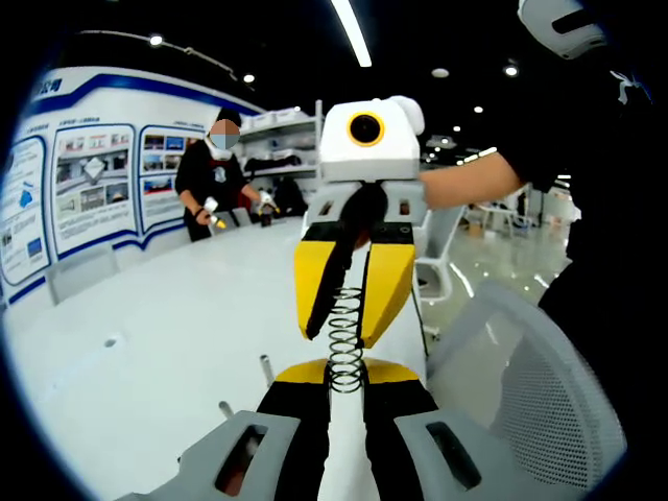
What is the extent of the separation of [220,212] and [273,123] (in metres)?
1.604

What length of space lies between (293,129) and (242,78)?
125.1 centimetres

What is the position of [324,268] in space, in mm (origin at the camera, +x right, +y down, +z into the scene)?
(-7, 6, 96)

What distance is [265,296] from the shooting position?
1.737ft

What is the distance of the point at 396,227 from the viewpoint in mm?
112

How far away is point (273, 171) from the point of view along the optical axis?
2309 mm

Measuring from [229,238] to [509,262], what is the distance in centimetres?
370.7

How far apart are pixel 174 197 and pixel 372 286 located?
2.601 meters

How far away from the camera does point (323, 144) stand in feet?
0.507

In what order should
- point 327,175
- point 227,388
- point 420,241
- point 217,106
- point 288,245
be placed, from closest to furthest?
1. point 420,241
2. point 327,175
3. point 227,388
4. point 288,245
5. point 217,106

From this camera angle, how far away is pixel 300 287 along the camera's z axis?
0.304 feet

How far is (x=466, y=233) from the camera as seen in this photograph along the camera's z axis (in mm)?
4558

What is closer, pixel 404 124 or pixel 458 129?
pixel 404 124

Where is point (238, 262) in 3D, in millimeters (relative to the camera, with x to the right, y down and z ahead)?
(-383, 25, 777)

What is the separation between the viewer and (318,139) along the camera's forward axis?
2004 millimetres

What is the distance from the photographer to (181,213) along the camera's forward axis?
6.450 ft

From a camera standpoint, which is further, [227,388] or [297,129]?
[297,129]
